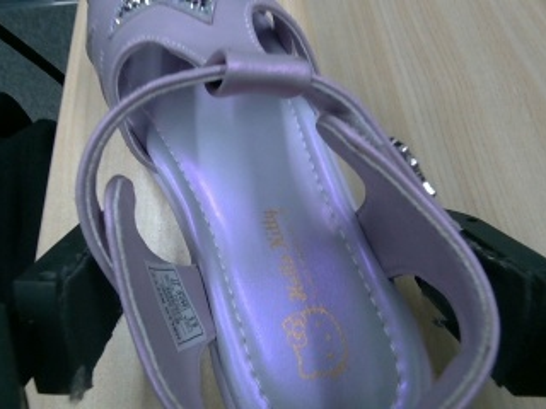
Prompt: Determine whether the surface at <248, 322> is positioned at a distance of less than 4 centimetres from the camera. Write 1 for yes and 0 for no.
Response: 0

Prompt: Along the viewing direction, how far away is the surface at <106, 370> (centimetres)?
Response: 10.5 centimetres

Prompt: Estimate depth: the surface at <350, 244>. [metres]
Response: 0.093 metres

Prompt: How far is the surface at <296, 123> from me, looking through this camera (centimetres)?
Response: 10.8 centimetres

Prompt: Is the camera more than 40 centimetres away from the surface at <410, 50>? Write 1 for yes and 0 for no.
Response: 0

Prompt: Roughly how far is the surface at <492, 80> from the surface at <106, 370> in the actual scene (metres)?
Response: 0.171 metres

